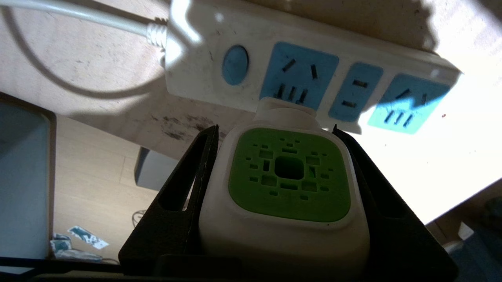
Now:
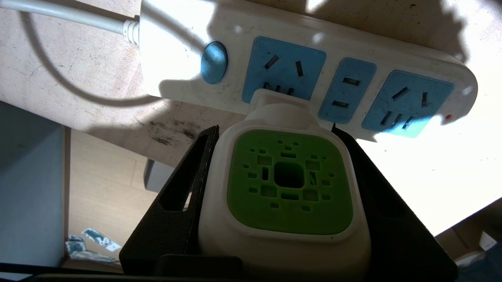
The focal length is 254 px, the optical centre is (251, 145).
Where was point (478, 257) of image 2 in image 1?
[457, 246]
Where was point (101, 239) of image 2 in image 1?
[88, 236]
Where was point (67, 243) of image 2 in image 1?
[52, 241]
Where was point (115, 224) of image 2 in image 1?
[102, 222]
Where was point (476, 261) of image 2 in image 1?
[455, 250]
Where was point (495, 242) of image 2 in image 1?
[472, 231]
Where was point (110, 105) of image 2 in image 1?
[125, 100]
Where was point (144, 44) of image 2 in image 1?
[170, 44]
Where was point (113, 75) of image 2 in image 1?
[131, 72]
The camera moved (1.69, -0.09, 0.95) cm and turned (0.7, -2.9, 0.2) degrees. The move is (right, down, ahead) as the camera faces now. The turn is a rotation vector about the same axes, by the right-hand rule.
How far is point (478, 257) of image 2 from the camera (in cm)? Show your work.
Match in image 1: (457, 246)
Lens distortion: small
Without the rotation = (457, 246) rotated by (-0.7, 2.9, -0.2) degrees = (481, 253)
Parallax in y = 253 - 257 = -4 px, too small to triangulate
Depth by eye ≈ 81.6 cm
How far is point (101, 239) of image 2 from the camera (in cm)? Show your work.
Match in image 1: (88, 236)
Lens distortion: small
Without the rotation = (88, 236) rotated by (-0.7, 2.9, -0.2) degrees = (105, 237)
Parallax in x = 105 - 101 = 4 px, too small to triangulate
Depth by eye ≈ 143.2 cm
